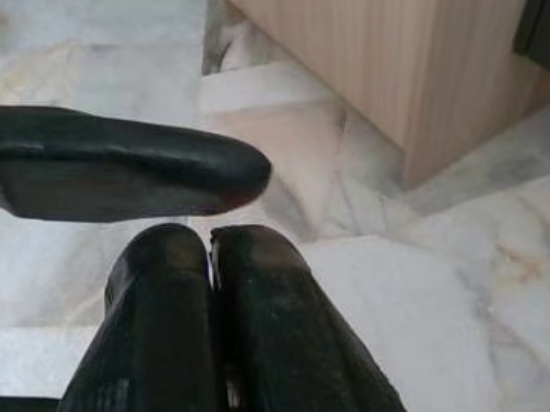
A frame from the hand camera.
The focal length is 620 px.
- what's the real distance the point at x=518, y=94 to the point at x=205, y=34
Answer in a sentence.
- As the crow flies, the point at x=518, y=94 to the point at x=205, y=34 is 62.7cm.
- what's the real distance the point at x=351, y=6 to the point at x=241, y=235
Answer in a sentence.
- As the crow flies, the point at x=351, y=6 to the point at x=241, y=235 is 86.1cm.
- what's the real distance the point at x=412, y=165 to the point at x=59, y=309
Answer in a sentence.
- As the crow flies, the point at x=412, y=165 to the point at x=59, y=309 is 61.2cm.
